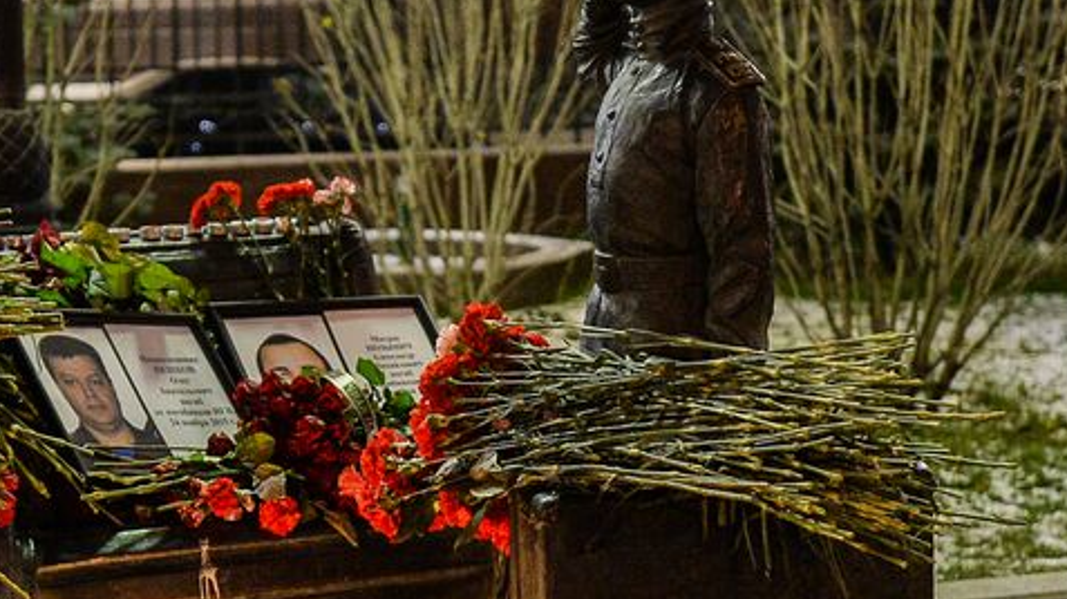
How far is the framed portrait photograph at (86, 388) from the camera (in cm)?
490.2
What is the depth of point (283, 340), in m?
5.266
